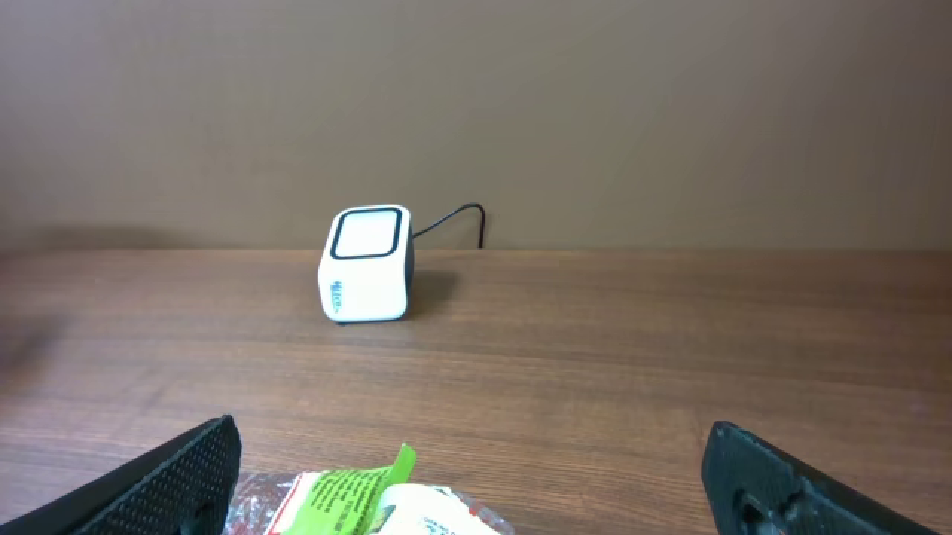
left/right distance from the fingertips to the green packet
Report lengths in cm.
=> Left by 7.7 cm
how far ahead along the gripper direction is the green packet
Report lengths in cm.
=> 11.0 cm
